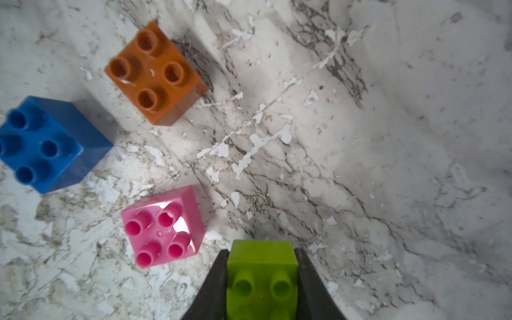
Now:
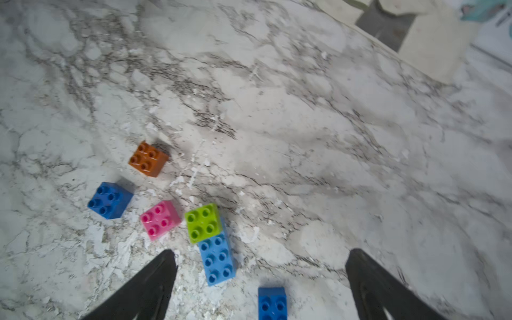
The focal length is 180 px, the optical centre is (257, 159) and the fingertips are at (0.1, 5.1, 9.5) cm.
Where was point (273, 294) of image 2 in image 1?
out of view
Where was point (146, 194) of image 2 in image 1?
[141, 155]
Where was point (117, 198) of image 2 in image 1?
[68, 155]
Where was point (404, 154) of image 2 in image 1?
out of view
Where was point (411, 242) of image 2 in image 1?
out of view
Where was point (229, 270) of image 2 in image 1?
out of view
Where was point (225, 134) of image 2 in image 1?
[344, 88]
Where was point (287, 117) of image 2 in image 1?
[477, 101]
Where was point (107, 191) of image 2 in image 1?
[41, 126]
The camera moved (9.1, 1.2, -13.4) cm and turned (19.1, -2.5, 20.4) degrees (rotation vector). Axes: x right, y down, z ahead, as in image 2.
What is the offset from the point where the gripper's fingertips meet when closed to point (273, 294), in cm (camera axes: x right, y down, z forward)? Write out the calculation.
Match in image 1: out of view, so can't triangulate
Depth ≈ 19.7 cm
Right of the camera ≈ 1.8 cm
Down from the camera ≈ 13.9 cm
From the fingertips = (right, down, depth) - fingertips = (1.8, 13.9, 19.7) - (0.1, 5.1, 9.5) = (1.7, 8.8, 10.2) cm
Between the fingers? no
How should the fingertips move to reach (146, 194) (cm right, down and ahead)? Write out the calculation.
Match in image 1: (141, 155)
Lens distortion: small
Without the rotation = (141, 155) rotated by (-19.1, 2.5, -20.4) degrees = (159, 258)
Parallax in y = 258 - 194 = 64 px
Pixels from centre = 258 - 159 = 99 px
Depth = (focal length · move down - pixels from centre · move ahead) / parallax = (180 · 1.2 - 99 · (-13.4)) / 64 = (216 - (-1326.6)) / 64 = 1542.6 / 64 = 24.1 cm
Right of the camera ≈ -14.9 cm
Down from the camera ≈ 4.5 cm
From the fingertips = (right, down, depth) - fingertips = (-14.9, 4.5, 24.1) - (0.1, 5.1, 9.5) = (-15.0, -0.6, 14.6) cm
Between the fingers? no
